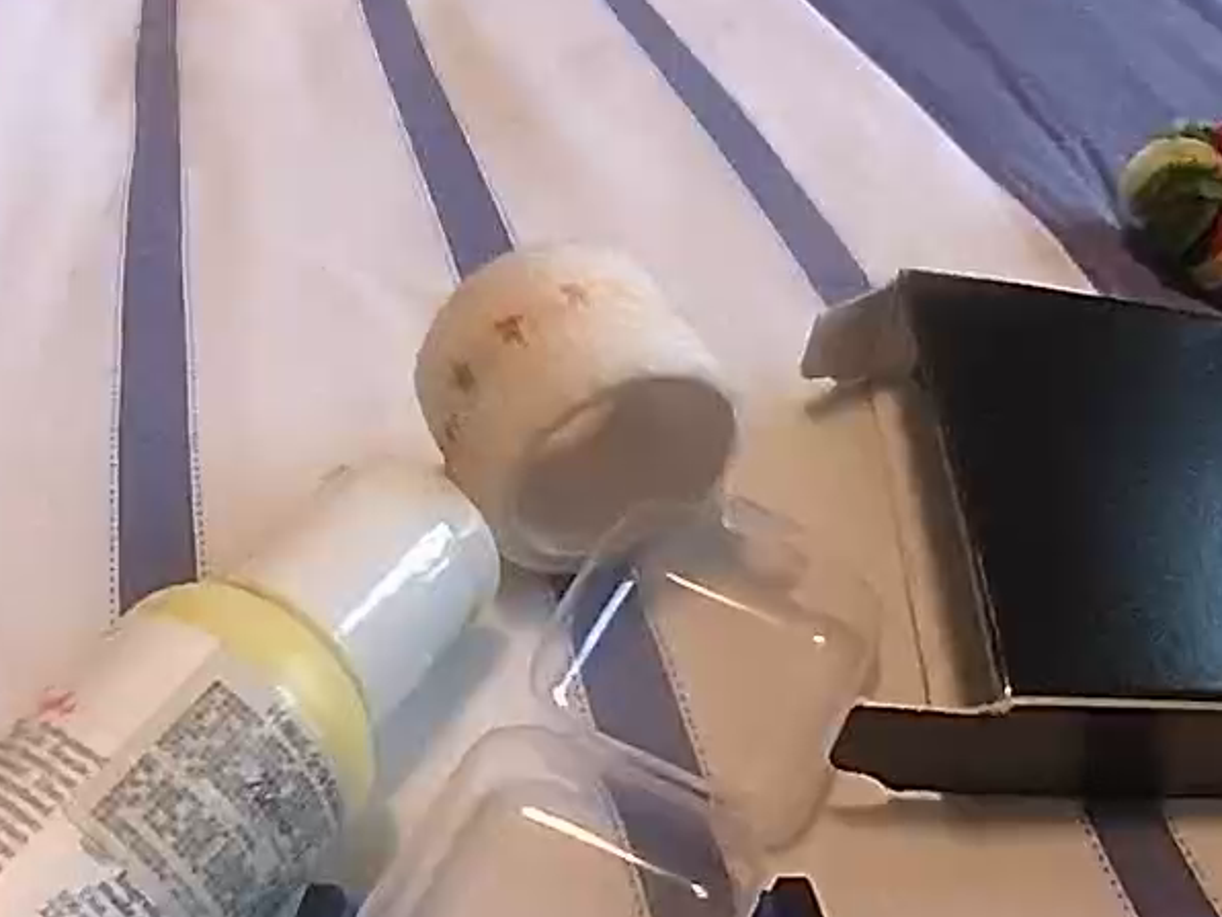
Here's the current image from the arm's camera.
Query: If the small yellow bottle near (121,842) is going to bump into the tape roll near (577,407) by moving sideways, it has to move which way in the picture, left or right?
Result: Right
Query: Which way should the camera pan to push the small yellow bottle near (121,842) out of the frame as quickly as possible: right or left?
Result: Right
